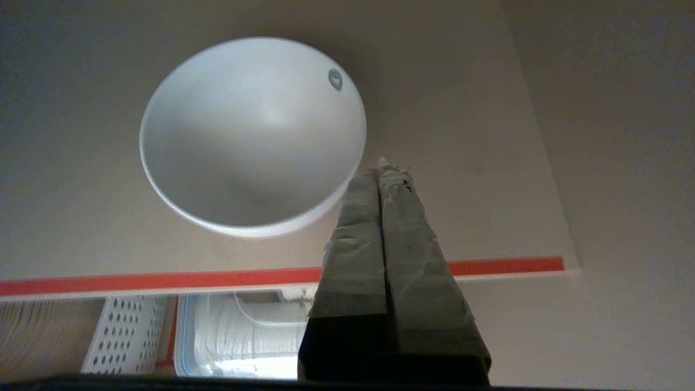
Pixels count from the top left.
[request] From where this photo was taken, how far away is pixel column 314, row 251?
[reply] 0.224 meters.
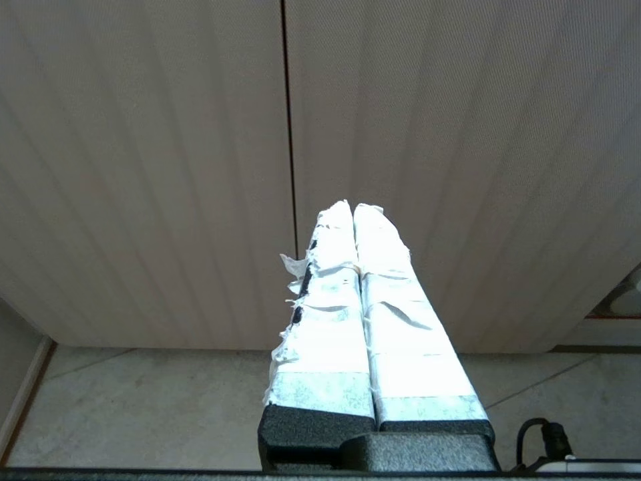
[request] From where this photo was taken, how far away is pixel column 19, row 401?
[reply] 0.695 meters.
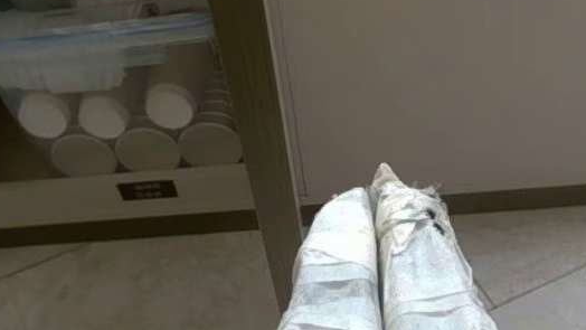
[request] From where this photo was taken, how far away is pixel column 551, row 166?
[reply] 0.851 meters.
